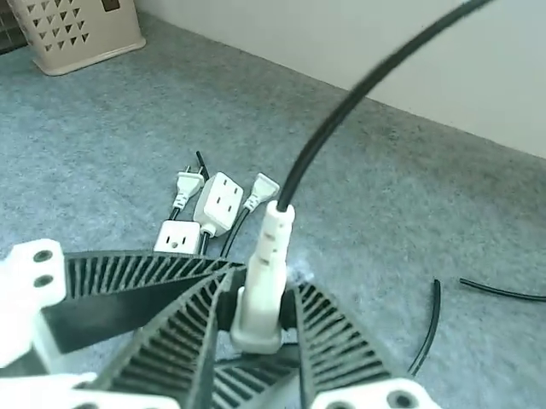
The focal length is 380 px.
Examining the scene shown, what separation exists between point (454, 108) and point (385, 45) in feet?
0.341

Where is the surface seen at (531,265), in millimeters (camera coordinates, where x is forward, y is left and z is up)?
(302, -194, -47)

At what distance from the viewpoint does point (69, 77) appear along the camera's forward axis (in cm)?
45.9

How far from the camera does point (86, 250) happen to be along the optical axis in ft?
0.950

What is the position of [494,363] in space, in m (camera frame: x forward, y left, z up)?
(0.244, -0.134, -0.100)

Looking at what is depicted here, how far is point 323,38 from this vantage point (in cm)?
47.9

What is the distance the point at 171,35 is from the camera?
544 millimetres

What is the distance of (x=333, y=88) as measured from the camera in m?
0.469

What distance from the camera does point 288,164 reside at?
370 millimetres

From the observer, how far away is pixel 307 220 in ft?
1.052

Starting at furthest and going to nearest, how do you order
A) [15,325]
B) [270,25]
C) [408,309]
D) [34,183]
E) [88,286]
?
[270,25] > [34,183] > [408,309] > [88,286] > [15,325]

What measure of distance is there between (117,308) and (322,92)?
38.9 centimetres

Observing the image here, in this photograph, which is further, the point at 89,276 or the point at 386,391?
the point at 89,276

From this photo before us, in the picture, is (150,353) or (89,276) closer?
(150,353)

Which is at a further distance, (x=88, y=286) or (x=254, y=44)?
(x=254, y=44)

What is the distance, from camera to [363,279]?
11.16 inches

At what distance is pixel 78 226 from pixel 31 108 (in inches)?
7.57

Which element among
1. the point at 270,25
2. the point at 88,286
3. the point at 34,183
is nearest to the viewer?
the point at 88,286

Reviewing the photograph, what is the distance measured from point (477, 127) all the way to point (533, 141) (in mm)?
55

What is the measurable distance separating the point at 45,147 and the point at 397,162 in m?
0.340

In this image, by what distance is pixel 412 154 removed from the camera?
38.8 centimetres

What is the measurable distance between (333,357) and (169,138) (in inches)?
13.35

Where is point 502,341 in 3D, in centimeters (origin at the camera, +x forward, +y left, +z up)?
(25.5, -14.5, -9.0)
